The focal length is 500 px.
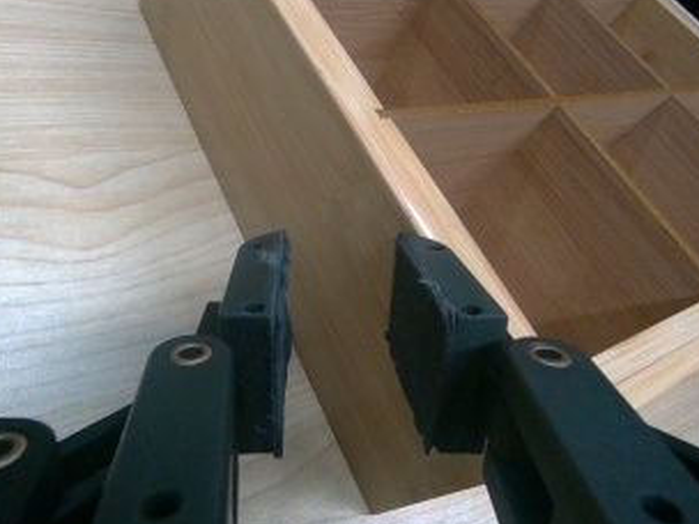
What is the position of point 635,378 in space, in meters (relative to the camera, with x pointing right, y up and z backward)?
(0.049, -0.020, -0.093)

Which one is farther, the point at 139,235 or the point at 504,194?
the point at 504,194

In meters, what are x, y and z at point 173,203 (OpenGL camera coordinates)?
(-0.062, 0.020, -0.168)

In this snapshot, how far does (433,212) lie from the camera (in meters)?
0.094

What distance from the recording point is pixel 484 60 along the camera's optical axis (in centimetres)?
17.9

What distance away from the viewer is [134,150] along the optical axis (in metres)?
0.173

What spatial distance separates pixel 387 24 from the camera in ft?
0.643

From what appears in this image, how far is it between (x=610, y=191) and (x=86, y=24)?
0.678 ft

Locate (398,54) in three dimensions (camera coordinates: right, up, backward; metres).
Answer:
(0.020, 0.085, -0.207)

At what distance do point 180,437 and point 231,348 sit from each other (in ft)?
0.066

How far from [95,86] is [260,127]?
88 millimetres

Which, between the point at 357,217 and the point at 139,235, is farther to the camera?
the point at 139,235

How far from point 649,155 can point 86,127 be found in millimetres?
218

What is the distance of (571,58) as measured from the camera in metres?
0.228

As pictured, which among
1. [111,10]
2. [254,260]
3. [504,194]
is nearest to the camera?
[254,260]

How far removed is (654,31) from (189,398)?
0.288m

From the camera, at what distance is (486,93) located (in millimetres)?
181

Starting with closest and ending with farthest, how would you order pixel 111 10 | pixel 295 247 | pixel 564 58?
pixel 295 247, pixel 111 10, pixel 564 58

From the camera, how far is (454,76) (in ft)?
0.622

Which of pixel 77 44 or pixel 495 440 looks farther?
pixel 77 44

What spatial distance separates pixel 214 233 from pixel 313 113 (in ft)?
0.244

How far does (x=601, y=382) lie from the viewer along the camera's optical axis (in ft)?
0.225

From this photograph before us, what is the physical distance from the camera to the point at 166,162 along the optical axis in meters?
0.177
